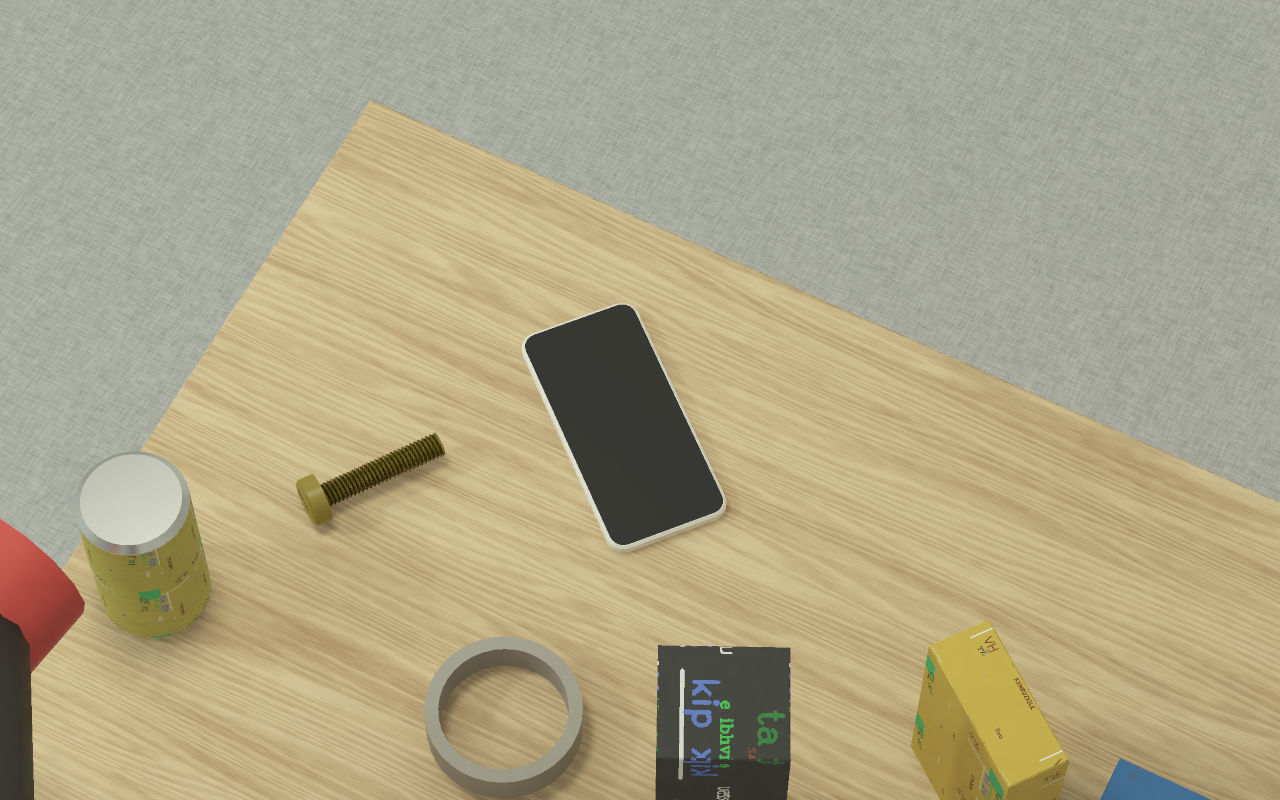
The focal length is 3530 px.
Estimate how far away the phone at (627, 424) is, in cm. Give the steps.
True size ≈ 7.8 cm
Opposite edges: (566, 452), (680, 401)
Size in pixels = √((680 - 566)² + (452 - 401)²) = 125 px
Distance = focal length × true size / size in pixels = 3530 × 7.8 / 125 = 220.3 cm
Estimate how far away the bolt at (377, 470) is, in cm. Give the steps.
True size ≈ 9.3 cm
Opposite edges: (303, 504), (441, 442)
Size in pixels = √((441 - 303)² + (504 - 442)²) = 151 px
Distance = focal length × true size / size in pixels = 3530 × 9.3 / 151 = 217.4 cm
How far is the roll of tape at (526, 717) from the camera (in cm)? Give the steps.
True size ≈ 9.1 cm
Opposite edges: (425, 717), (582, 717)
Size in pixels = 582 - 425 = 157 px
Distance = focal length × true size / size in pixels = 3530 × 9.1 / 157 = 204.6 cm
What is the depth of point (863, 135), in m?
3.366
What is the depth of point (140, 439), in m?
3.209
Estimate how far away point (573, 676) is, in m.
2.061
